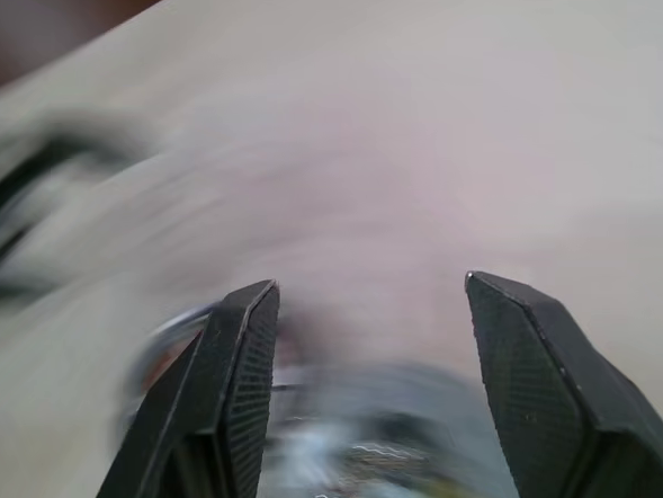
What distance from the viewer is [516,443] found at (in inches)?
2.99

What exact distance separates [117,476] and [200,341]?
2.2 cm

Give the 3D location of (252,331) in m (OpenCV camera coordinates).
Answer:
(-0.014, 0.014, 0.077)

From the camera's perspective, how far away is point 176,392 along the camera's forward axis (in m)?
0.064

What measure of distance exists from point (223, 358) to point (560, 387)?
0.164 ft

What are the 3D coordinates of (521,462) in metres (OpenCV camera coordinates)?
(0.032, 0.036, 0.074)

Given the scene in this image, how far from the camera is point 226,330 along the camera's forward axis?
0.074 metres

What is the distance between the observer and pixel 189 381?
6.6 centimetres

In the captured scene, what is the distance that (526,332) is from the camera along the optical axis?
0.073m

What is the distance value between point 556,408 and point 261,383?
0.048 m

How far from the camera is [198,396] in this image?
0.208 feet

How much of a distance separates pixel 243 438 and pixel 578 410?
4.8 centimetres

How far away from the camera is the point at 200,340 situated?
0.237 feet

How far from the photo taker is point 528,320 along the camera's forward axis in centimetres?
7.3

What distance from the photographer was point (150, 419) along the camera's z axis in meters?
0.062

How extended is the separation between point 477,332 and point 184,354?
6.2 cm

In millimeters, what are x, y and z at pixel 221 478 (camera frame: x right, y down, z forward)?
(-16, 33, 63)

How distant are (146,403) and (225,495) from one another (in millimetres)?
18
